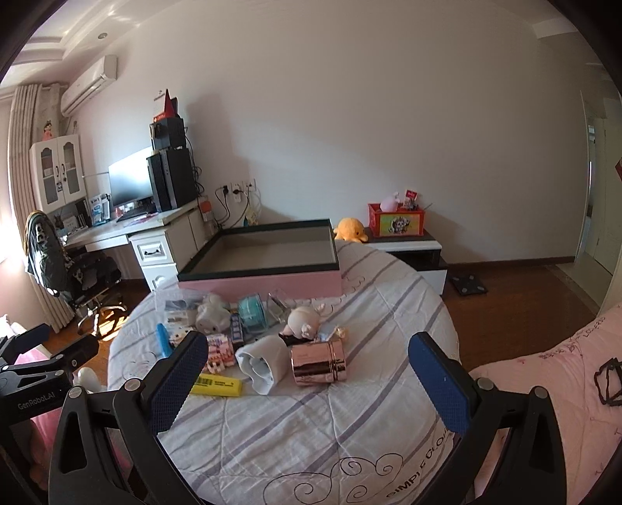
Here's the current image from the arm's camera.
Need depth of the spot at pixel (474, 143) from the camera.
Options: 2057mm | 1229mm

1229mm

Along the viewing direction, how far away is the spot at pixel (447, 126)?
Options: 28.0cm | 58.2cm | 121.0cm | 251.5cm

121.0cm

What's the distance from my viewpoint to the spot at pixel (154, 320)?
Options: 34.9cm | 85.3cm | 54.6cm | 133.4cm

34.9cm

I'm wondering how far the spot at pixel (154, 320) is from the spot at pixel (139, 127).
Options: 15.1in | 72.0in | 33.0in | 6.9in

72.0in

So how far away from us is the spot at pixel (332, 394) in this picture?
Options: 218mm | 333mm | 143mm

218mm

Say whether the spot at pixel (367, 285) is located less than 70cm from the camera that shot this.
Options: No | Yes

Yes

